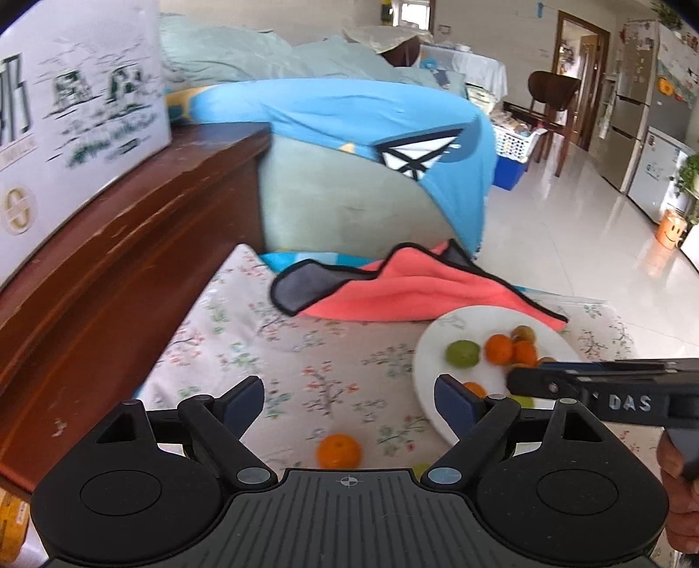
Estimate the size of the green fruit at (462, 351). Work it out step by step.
Physical span ≈ 2.7 cm
Edge pixels: (462, 340), (462, 368)
Apparent span = 368 - 340 = 28 px
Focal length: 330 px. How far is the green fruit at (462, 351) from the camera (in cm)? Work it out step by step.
Depth = focal length · physical span / apparent span = 330 · 2.7 / 28 = 31.8 cm
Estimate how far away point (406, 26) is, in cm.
147.8
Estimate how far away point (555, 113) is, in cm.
192.0
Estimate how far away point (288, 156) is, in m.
0.399
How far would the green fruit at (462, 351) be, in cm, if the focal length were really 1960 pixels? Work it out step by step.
Depth = focal length · physical span / apparent span = 1960 · 2.7 / 28 = 189.0 cm
